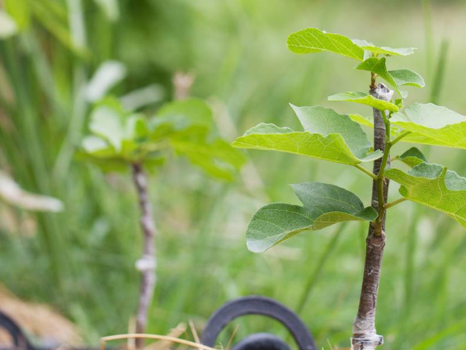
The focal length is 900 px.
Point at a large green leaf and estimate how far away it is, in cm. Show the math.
Pixel: (315, 137)
Endpoints: (238, 137), (380, 153)
Size in pixels = sqrt((380 - 238)**2 + (153 - 137)**2) = 143 px
Actual size ~ 13.6 cm
Depth = focal length * actual size / size in pixels = 900 * 13.6 / 143 = 85.6 cm
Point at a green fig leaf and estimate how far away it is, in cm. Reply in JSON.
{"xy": [452, 132], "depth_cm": 81.9}
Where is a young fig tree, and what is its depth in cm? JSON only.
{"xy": [377, 152], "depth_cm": 86.1}
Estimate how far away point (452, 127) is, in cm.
81.1
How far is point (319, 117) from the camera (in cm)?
90.1
